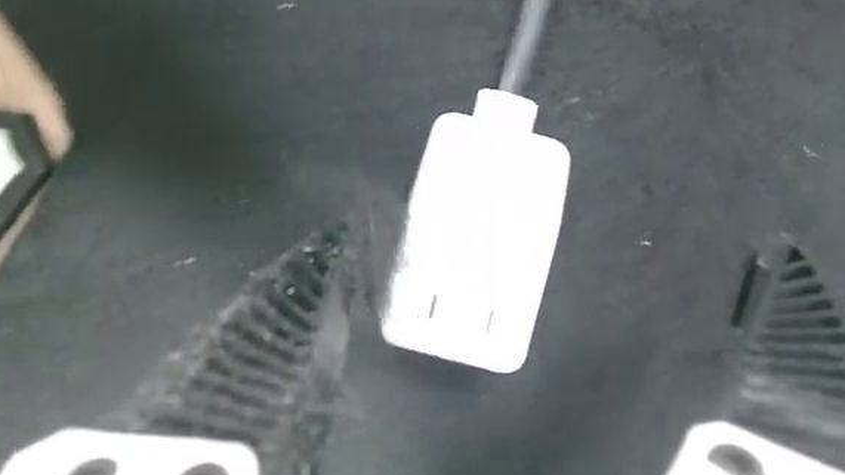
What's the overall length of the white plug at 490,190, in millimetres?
56 mm end to end.
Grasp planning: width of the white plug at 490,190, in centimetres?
Something like 3.1 cm.
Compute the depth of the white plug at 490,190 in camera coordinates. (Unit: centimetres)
Somewhere near 13.6 cm.
